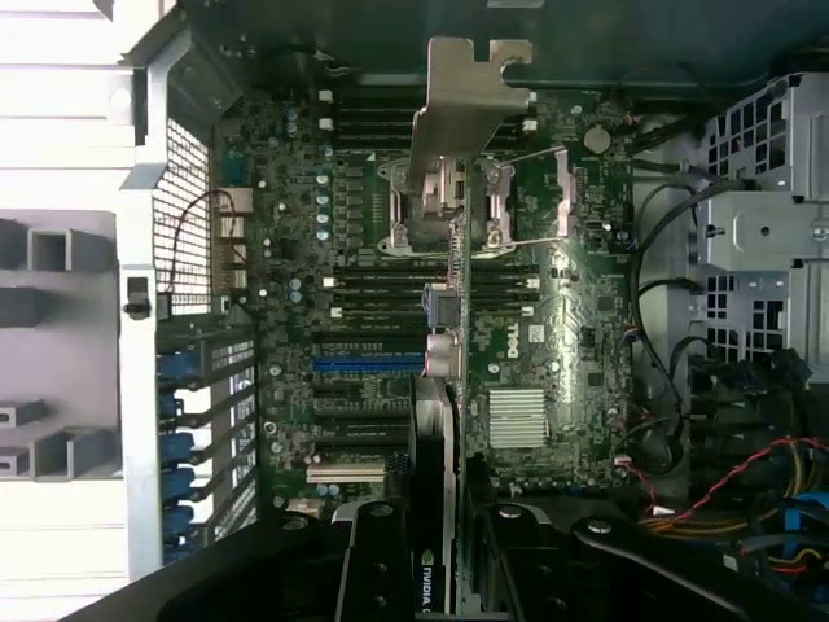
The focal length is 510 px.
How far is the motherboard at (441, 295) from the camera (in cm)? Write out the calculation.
Physical size ≈ 28.7 cm
Edge pixels: (246, 306), (625, 286)
Apparent size = √((625 − 246)² + (306 − 286)²) = 380 px
Distance from the camera = focal length × physical size ÷ apparent size = 510 × 28.7 ÷ 380 = 38.5 cm
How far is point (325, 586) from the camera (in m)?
0.095
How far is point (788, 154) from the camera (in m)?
0.313
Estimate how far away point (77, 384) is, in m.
0.395
